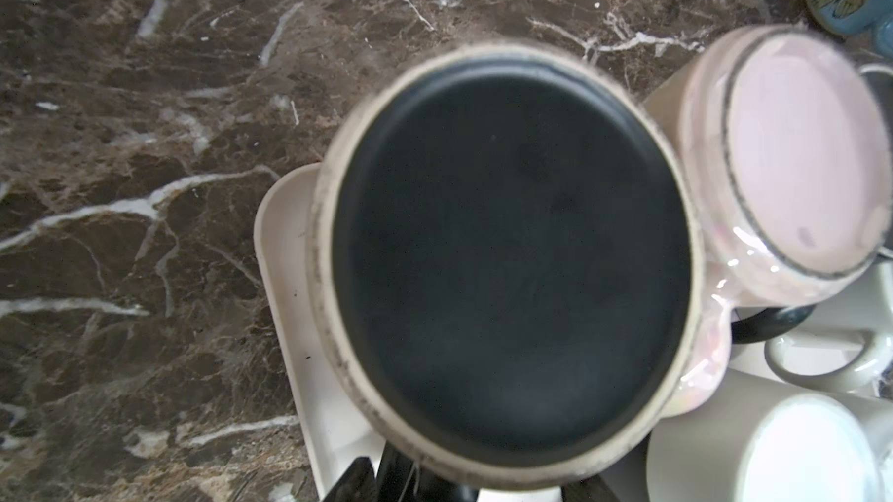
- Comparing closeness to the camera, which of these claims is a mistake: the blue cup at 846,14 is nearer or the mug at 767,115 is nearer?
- the blue cup is nearer
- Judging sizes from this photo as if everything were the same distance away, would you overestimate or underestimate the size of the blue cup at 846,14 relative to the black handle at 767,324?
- underestimate
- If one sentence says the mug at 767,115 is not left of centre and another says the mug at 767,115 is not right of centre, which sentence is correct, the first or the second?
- the first
